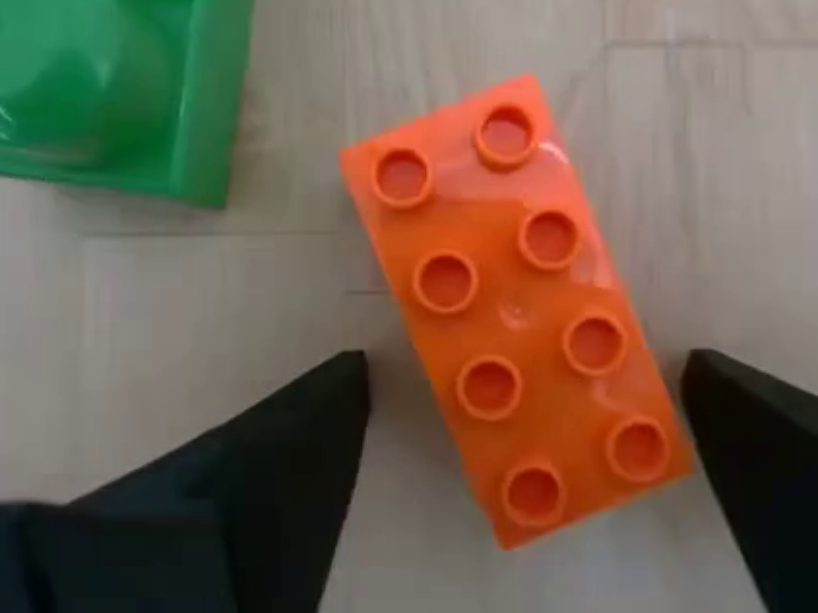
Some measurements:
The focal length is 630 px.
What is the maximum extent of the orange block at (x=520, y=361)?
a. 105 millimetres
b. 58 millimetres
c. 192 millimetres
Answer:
b
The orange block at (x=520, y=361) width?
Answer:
29 millimetres
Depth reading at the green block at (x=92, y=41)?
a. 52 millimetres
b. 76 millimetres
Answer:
b
